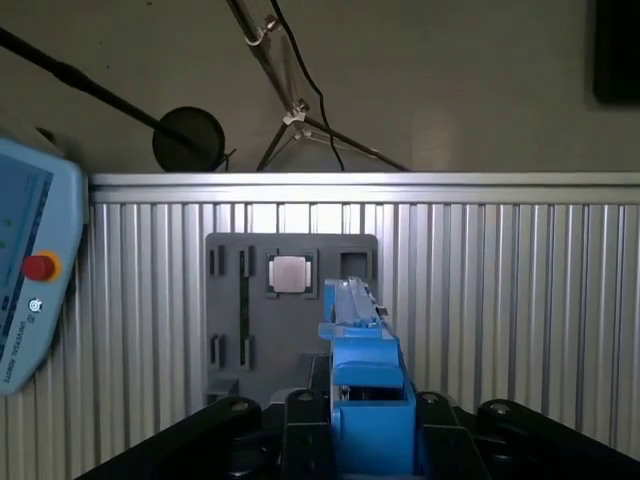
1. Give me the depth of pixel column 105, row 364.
48.7 cm.
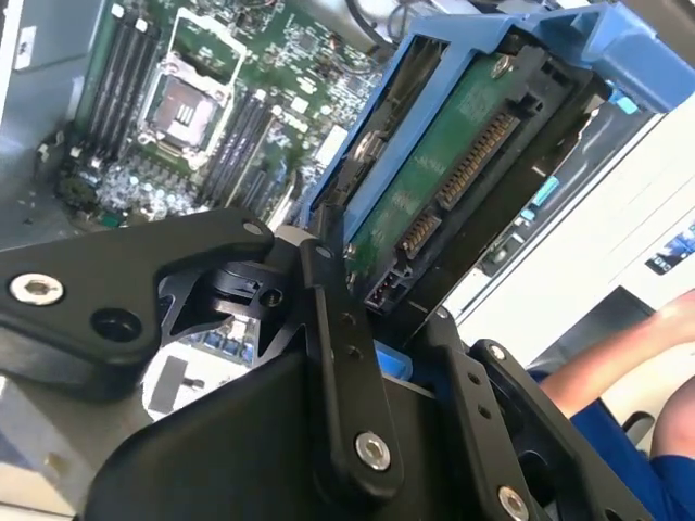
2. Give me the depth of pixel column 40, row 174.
42.4 cm.
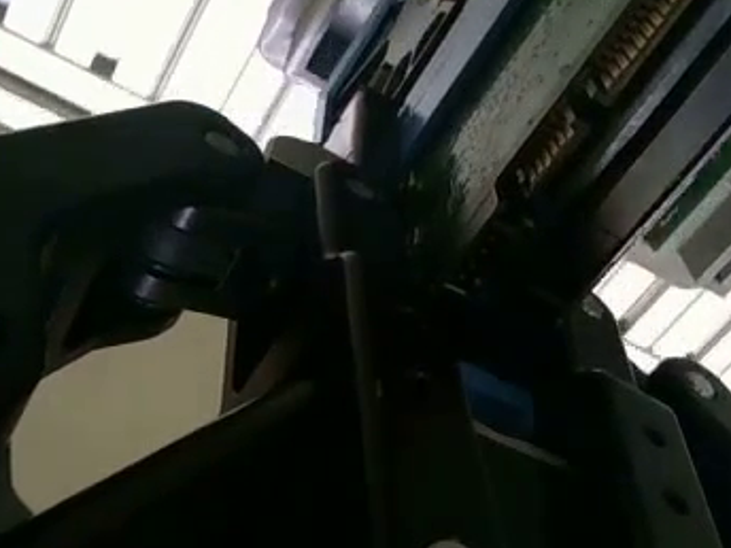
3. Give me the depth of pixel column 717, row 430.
10.8 cm.
